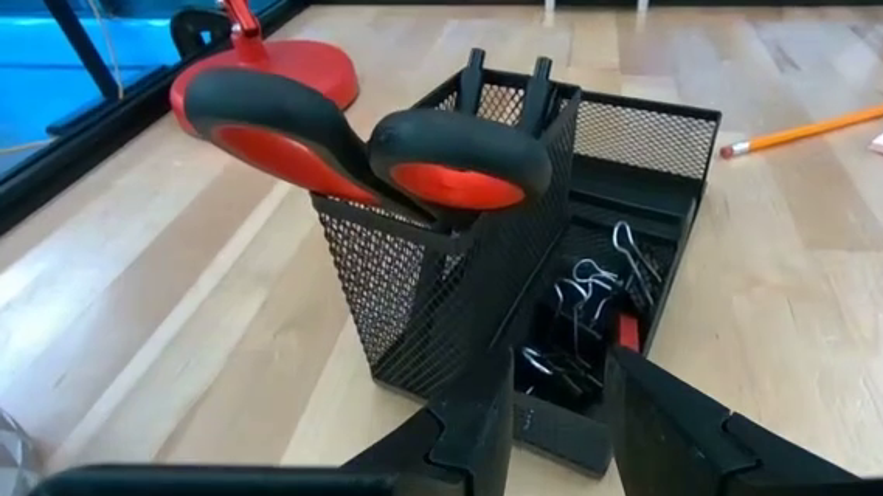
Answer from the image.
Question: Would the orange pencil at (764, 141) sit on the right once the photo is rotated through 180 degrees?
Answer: No

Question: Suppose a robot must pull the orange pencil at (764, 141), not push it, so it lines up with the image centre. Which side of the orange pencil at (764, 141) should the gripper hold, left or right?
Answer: Left

